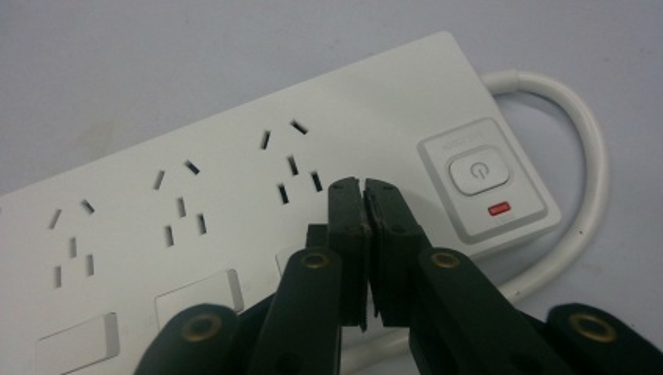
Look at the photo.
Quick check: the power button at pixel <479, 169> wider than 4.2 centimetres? No.
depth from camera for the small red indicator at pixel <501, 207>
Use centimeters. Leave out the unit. 10.7
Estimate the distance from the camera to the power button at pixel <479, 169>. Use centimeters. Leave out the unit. 11.1
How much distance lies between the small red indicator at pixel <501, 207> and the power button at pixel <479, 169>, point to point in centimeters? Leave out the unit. 1.4
